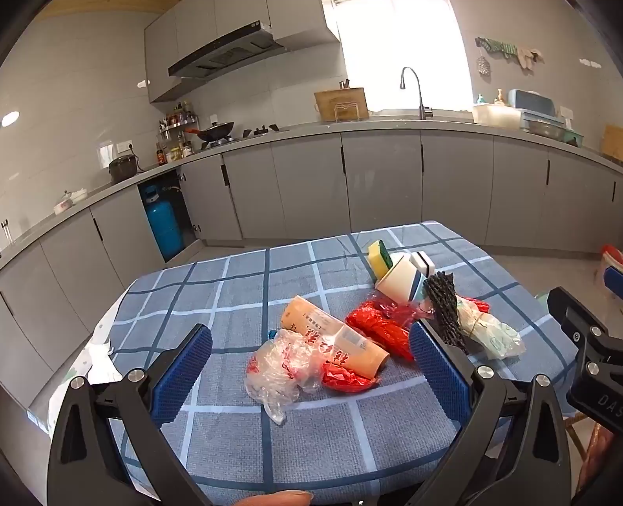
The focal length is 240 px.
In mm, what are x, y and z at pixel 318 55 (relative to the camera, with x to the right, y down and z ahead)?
(60, -1513, 1398)

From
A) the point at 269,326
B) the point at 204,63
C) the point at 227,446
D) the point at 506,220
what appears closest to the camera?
the point at 227,446

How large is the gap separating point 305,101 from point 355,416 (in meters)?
1.97

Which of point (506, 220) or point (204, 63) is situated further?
point (204, 63)

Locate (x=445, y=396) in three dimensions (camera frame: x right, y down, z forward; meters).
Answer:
(0.050, 0.053, 0.068)

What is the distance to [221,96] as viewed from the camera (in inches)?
70.55

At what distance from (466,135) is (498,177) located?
291 millimetres

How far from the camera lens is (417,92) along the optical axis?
131.9 centimetres

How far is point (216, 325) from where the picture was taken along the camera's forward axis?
0.40 meters

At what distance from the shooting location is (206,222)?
1821 millimetres

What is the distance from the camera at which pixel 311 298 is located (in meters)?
0.43

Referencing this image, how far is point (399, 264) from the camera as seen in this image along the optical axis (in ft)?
1.08

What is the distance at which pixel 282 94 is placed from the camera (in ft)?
5.43

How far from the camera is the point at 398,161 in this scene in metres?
1.16

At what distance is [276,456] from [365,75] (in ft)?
6.50

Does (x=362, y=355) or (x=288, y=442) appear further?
(x=362, y=355)

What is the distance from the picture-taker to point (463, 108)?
1.27 meters

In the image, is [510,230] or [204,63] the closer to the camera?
[510,230]

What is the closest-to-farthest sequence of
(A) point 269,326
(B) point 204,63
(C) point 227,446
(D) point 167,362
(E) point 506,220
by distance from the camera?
(D) point 167,362 → (C) point 227,446 → (A) point 269,326 → (E) point 506,220 → (B) point 204,63

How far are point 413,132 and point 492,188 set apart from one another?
54.1cm

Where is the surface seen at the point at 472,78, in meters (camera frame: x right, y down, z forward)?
(1.170, -1.261, 1.107)

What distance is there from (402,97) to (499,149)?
2.705 ft

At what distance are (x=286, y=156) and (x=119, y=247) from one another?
1.21 meters
